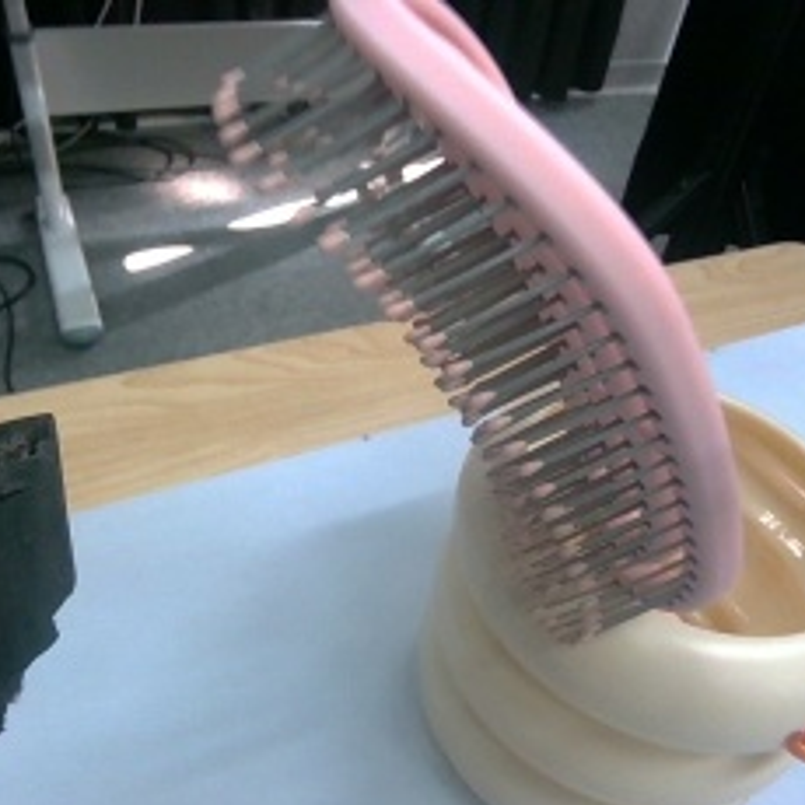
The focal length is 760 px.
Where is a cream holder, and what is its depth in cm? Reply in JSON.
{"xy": [614, 736], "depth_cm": 16.5}
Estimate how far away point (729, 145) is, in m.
1.235
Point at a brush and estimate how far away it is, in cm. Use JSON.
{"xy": [372, 117], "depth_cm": 7.9}
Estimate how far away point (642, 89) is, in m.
2.586
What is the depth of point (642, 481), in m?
0.100
